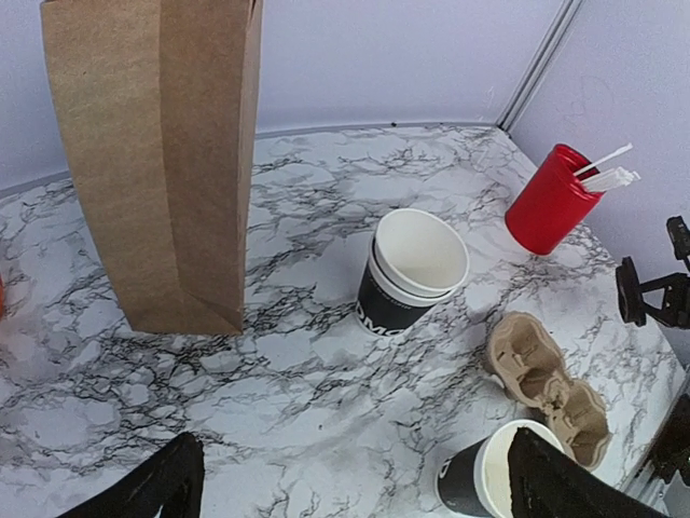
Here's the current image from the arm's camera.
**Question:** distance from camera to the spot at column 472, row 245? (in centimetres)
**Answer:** Close to 51.6 cm.

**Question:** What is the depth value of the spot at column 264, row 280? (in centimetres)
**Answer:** 39.9 cm or so.

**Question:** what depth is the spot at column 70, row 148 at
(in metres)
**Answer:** The spot at column 70, row 148 sits about 0.151 m away.

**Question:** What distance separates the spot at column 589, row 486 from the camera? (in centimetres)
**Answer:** The spot at column 589, row 486 sits about 5.7 cm away.

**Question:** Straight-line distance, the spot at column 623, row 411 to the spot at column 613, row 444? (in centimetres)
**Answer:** Approximately 6.1 cm.

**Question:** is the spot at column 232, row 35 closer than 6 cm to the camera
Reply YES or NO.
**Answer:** NO.

